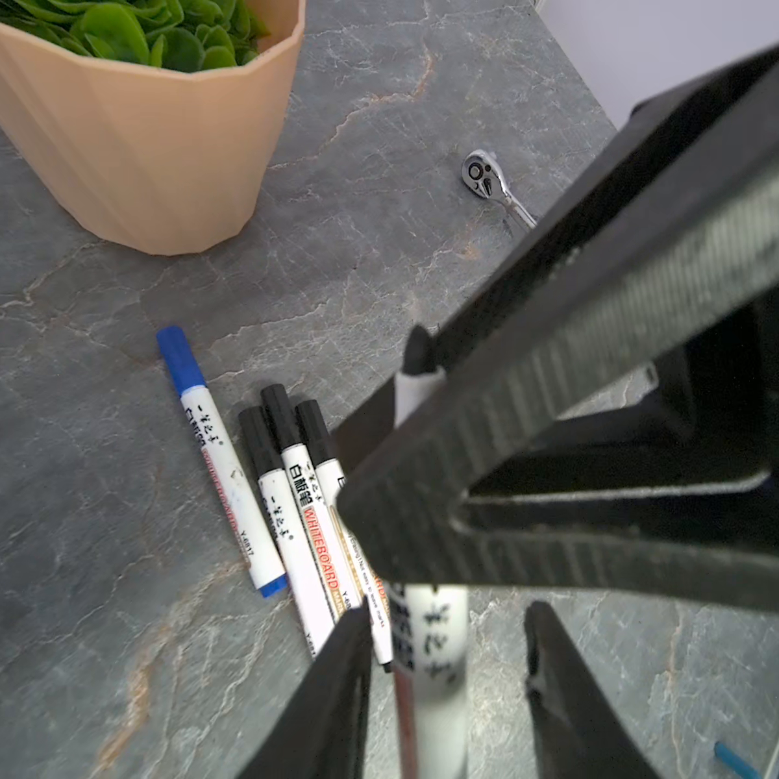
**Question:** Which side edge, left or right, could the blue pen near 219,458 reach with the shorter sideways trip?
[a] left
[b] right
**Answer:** [a]

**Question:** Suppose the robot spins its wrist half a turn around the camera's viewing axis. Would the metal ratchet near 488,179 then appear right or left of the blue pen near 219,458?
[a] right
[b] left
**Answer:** [b]

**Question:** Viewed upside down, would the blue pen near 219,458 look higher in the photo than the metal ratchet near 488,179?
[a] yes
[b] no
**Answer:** [a]

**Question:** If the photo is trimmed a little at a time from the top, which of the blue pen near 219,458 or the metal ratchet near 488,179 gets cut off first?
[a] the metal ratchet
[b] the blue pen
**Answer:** [a]

